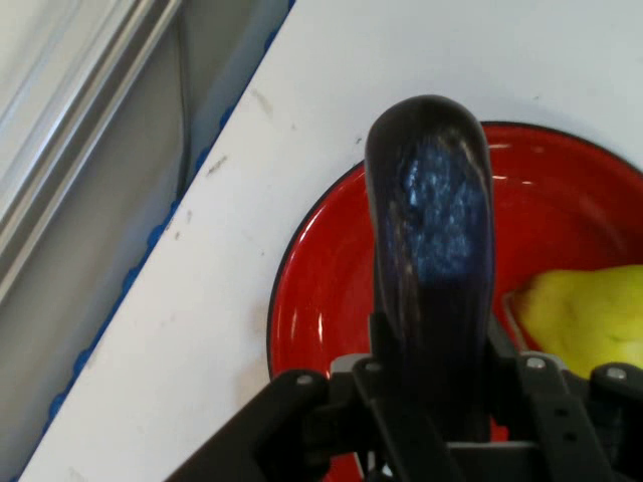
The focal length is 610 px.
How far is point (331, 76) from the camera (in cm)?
41.9
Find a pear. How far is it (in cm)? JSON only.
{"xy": [581, 315], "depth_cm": 30.2}
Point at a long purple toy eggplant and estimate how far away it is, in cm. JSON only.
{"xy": [427, 151], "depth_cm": 14.3}
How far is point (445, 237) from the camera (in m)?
0.146
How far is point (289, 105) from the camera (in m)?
0.421
